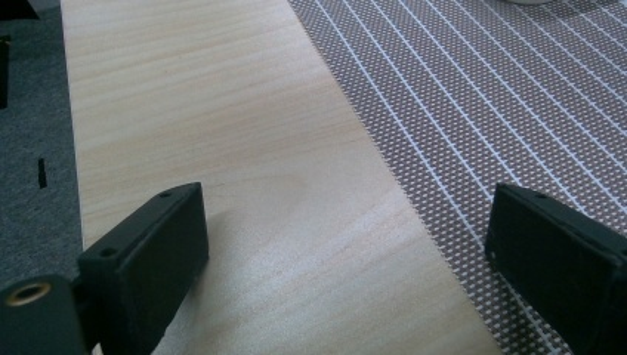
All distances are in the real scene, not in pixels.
* **direct distance point (255, 339)–point (256, 292):** 1.3 centimeters
* **striped placemat position in the image:** (505, 96)
* **deeper object, point (55, 96) vs point (224, 135):** point (55, 96)
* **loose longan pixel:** not found
